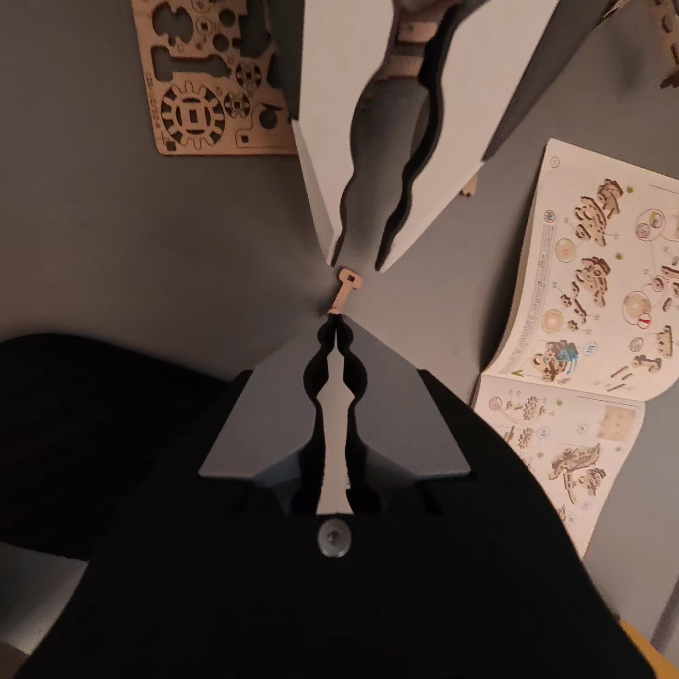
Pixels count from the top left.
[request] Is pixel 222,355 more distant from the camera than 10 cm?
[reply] yep
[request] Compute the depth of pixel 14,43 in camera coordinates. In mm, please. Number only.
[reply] 132
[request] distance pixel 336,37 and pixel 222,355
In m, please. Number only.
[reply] 0.150
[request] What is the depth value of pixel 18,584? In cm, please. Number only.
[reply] 18.3
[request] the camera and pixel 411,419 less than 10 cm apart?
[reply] yep
